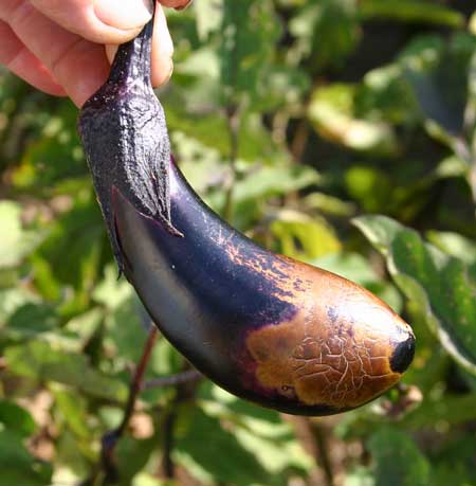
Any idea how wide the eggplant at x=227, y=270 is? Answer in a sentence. Side to side, the width of the eggplant at x=227, y=270 is about 4.0 cm.
